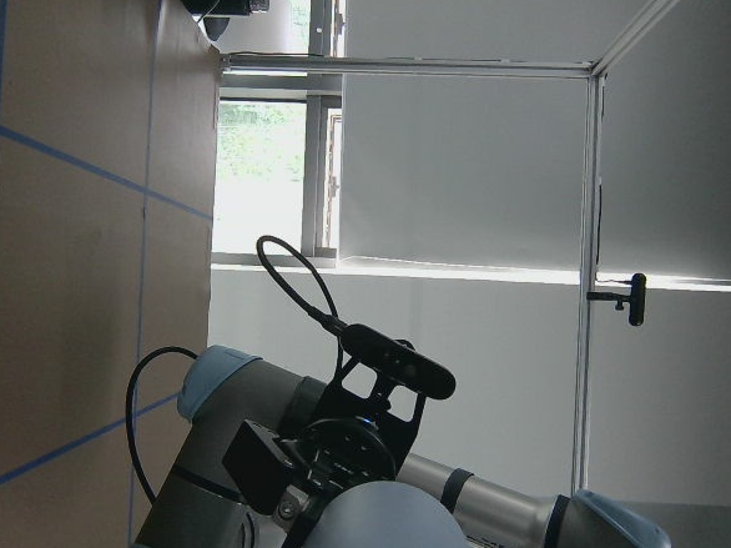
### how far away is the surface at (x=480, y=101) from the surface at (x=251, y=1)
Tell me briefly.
That's roughly 145 cm.

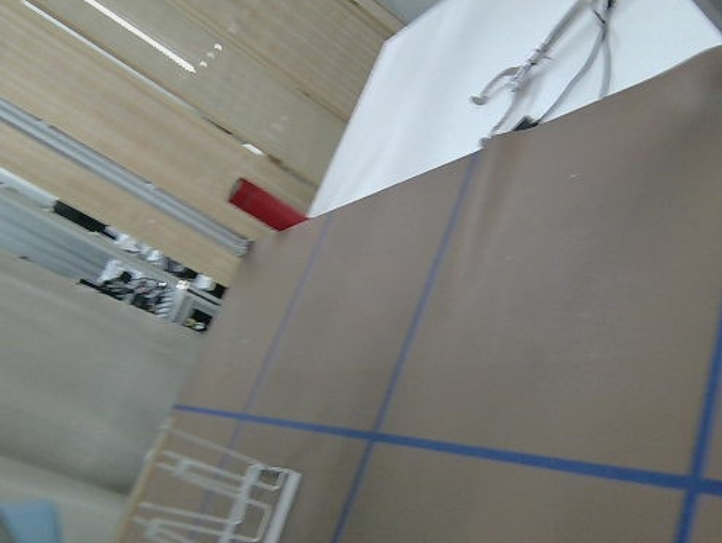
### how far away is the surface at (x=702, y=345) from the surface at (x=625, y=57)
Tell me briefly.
That's roughly 57 cm.

